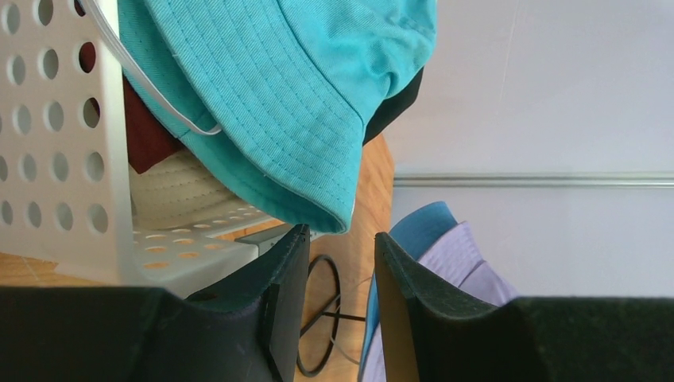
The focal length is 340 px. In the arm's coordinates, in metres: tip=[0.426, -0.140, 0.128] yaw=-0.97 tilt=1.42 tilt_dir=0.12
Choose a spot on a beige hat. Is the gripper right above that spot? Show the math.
Beige hat: at (181, 196)
Where the gripper would land: (264, 237)
Gap right in the image ~ -0.018 m
Gap up in the image ~ 0.017 m
Image right, in the arm's axes = (cos(yaw), sin(yaw)) = (cos(-0.97), sin(-0.97)) = (0.565, -0.825)
Image up, in the arm's axes = (-sin(yaw), cos(yaw)) = (0.825, 0.565)
Move = gap right * image right + gap up * image up = -0.018 * (0.565, -0.825) + 0.017 * (0.825, 0.565) = (0.004, 0.024) m
New position = tip + move = (0.426, -0.140) + (0.004, 0.024) = (0.430, -0.116) m
Length of the move = sqrt(0.004**2 + 0.024**2) = 0.024 m
Lined up (within 0.02 m)? 0.024 >= 0.02, so no
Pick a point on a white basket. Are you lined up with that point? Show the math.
White basket: at (66, 226)
Where the gripper would land: (264, 237)
Gap right in the image ~ -0.074 m
Gap up in the image ~ -0.002 m
Image right, in the arm's axes = (cos(yaw), sin(yaw)) = (cos(-0.97), sin(-0.97)) = (0.565, -0.825)
Image up, in the arm's axes = (-sin(yaw), cos(yaw)) = (0.825, 0.565)
Move = gap right * image right + gap up * image up = -0.074 * (0.565, -0.825) + (-0.002) * (0.825, 0.565) = (-0.043, 0.060) m
New position = tip + move = (0.426, -0.140) + (-0.043, 0.060) = (0.383, -0.080) m
Length of the move = sqrt((-0.043)**2 + 0.060**2) = 0.074 m
Lined up (within 0.02 m)? 0.074 >= 0.02, so no
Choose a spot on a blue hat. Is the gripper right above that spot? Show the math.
Blue hat: at (279, 69)
Where the gripper would land: (264, 237)
Gap right in the image ~ -0.028 m, after correcting for the viewing angle (in raw pixels, the point is right of the landing spot)
Gap up in the image ~ 0.067 m
Image right, in the arm's axes = (cos(yaw), sin(yaw)) = (cos(-0.97), sin(-0.97)) = (0.565, -0.825)
Image up, in the arm's axes = (-sin(yaw), cos(yaw)) = (0.825, 0.565)
Move = gap right * image right + gap up * image up = -0.028 * (0.565, -0.825) + 0.067 * (0.825, 0.565) = (0.039, 0.061) m
New position = tip + move = (0.426, -0.140) + (0.039, 0.061) = (0.465, -0.079) m
Length of the move = sqrt(0.039**2 + 0.061**2) = 0.072 m
Lined up (within 0.02 m)? 0.072 >= 0.02, so no
